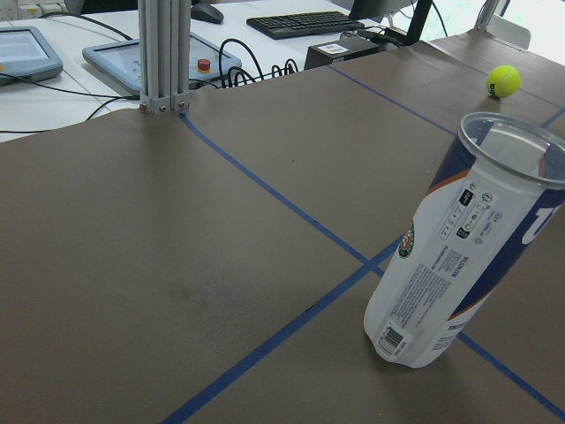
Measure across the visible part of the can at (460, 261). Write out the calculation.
Real size ≈ 20.8 cm
Opposite edges: (408, 365), (530, 125)
Size in pixels = √((530 - 408)² + (365 - 125)²) = 269 px
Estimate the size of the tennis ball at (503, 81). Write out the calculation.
Real size ≈ 6.5 cm
Opposite edges: (503, 65), (503, 96)
Size in pixels = 96 - 65 = 31 px
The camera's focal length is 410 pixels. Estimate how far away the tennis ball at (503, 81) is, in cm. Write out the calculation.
Depth = focal length · real size / size in pixels = 410 · 6.5 / 31 = 86.0 cm
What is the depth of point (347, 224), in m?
0.492
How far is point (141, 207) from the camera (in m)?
0.452
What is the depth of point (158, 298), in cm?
36.9
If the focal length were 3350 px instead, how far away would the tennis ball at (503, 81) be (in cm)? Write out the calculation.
Depth = focal length · real size / size in pixels = 3350 · 6.5 / 31 = 702.4 cm
